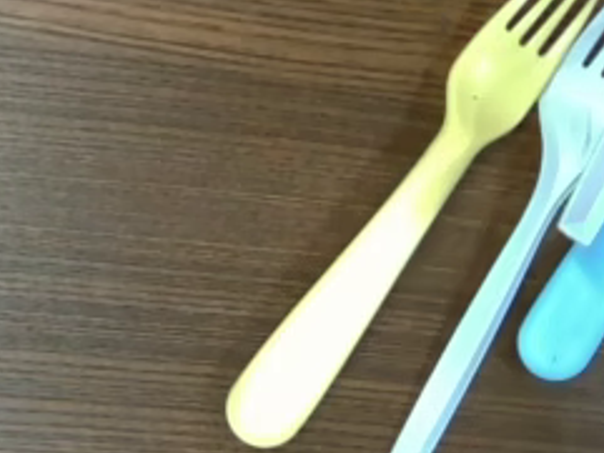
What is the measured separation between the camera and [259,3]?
23.1 centimetres

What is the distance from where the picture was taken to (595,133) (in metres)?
0.24

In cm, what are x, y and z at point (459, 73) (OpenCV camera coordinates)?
(4.4, -4.4, 23.2)

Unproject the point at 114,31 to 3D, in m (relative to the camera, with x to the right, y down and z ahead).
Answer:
(-0.053, -0.055, 0.225)

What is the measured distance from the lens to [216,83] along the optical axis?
9.02 inches

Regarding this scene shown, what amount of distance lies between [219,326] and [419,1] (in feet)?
0.36

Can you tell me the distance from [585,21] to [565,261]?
0.231ft

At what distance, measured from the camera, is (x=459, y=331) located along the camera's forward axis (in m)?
0.24

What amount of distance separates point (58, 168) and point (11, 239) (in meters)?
0.02

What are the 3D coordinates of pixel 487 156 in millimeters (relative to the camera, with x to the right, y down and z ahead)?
(53, -21, 240)

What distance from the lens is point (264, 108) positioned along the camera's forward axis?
0.23 metres

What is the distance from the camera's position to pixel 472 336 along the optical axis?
0.24 m

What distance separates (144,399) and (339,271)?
65 millimetres

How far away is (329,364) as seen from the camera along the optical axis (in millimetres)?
228

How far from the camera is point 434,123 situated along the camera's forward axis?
0.780ft

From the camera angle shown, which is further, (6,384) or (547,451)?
(547,451)

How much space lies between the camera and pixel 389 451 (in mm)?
236

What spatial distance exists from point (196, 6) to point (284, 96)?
0.118ft

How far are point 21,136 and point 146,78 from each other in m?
0.04
